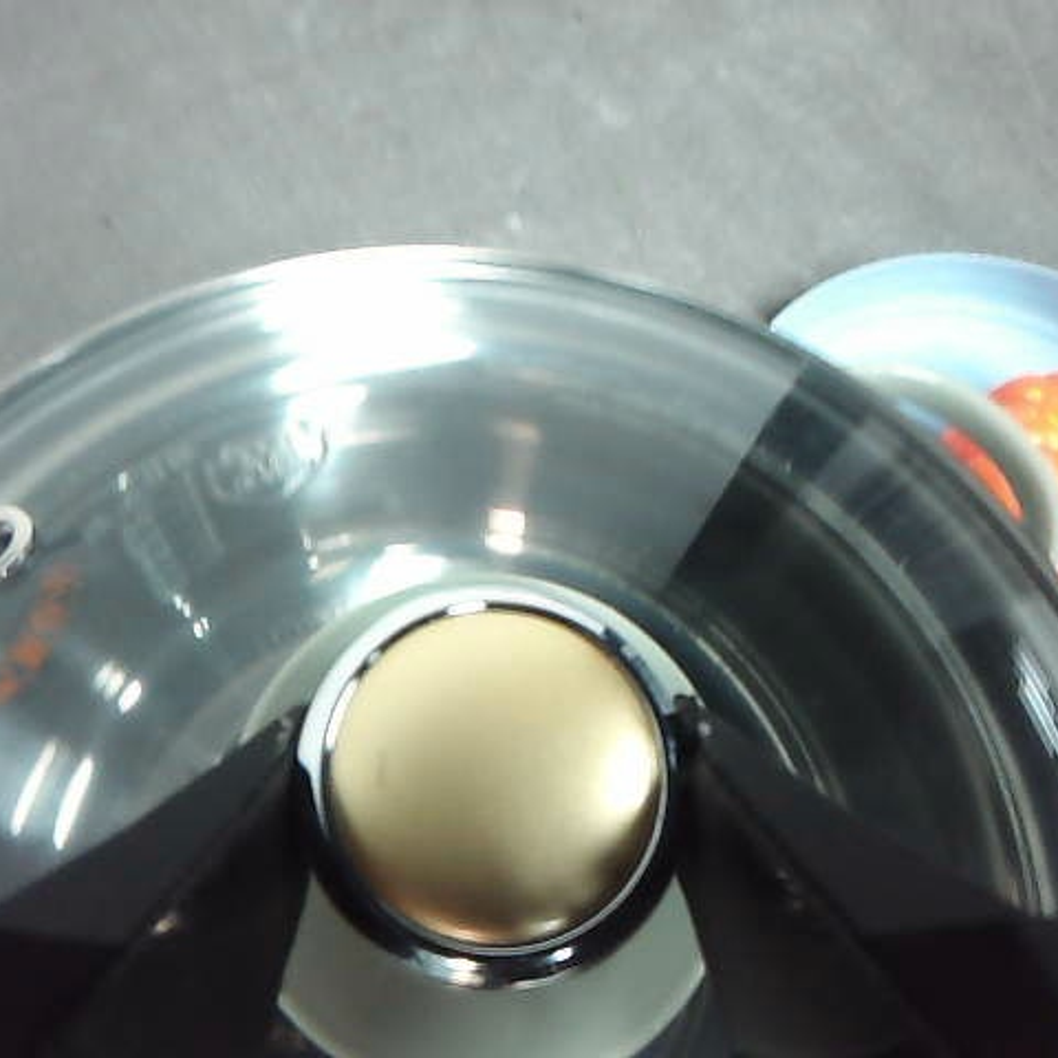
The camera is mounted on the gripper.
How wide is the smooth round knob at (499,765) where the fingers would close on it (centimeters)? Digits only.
3.9

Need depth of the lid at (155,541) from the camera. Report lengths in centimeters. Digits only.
21.8

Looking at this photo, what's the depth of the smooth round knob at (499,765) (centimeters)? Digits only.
11.5

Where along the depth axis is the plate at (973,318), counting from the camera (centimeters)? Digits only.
39.2

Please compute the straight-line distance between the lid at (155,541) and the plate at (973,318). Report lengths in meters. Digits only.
0.325

